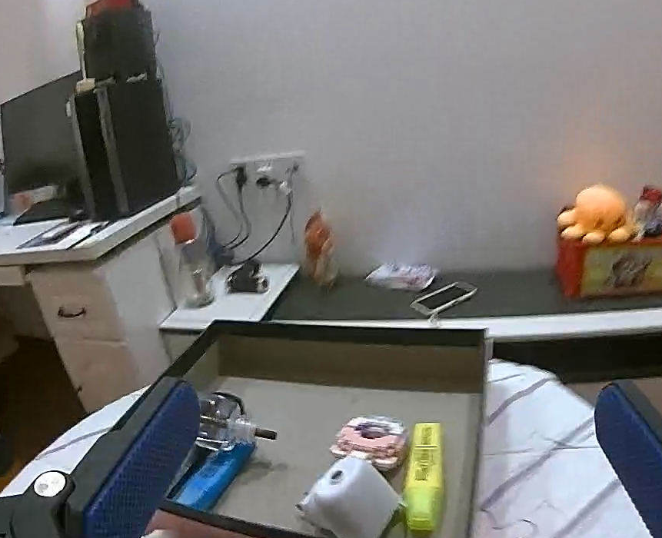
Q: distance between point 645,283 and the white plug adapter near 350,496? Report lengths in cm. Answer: Close to 110.4 cm.
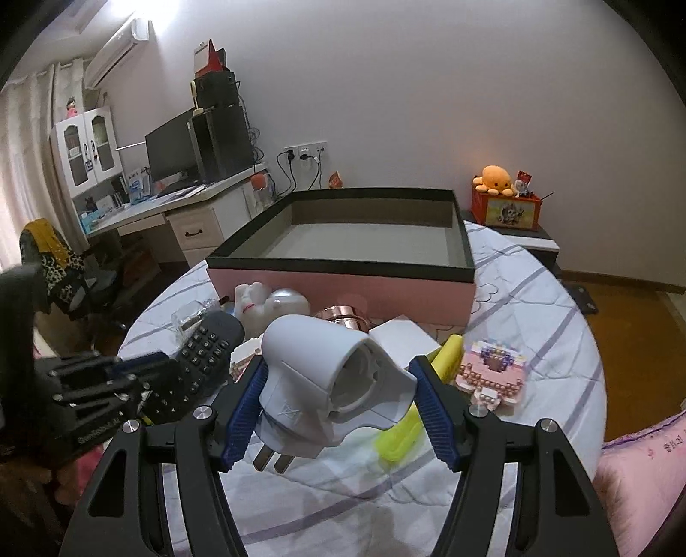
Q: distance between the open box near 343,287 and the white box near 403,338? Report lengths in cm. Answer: Close to 7.0 cm.
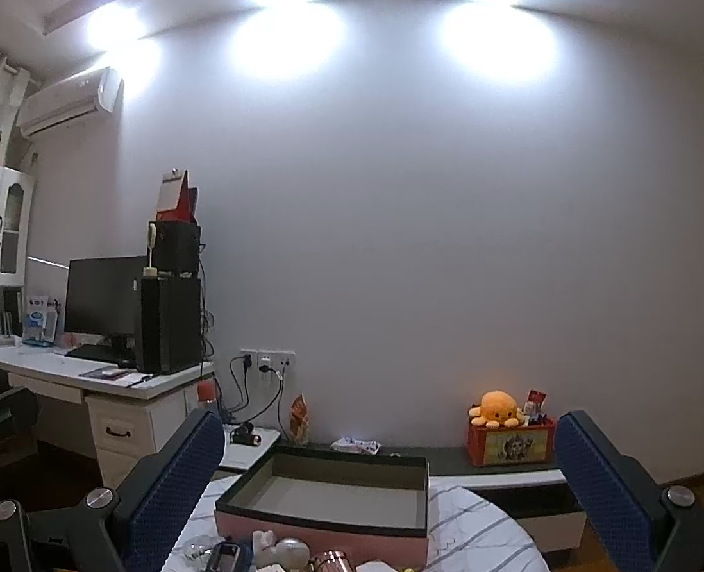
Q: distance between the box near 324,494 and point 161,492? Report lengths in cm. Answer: Close to 57.9 cm.
